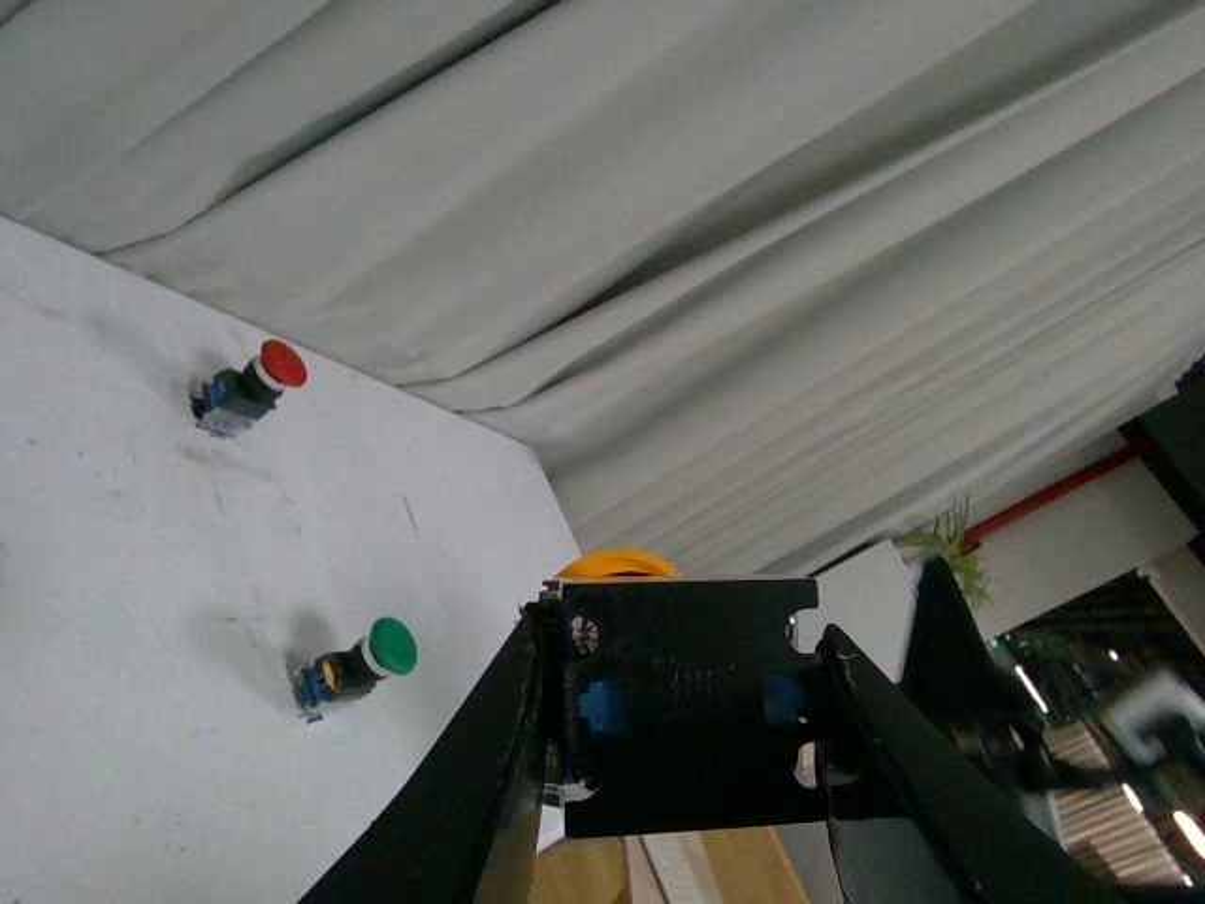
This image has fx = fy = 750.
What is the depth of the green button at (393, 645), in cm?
46.7
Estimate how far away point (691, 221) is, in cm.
71.5
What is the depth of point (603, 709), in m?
0.089
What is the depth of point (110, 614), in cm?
38.7
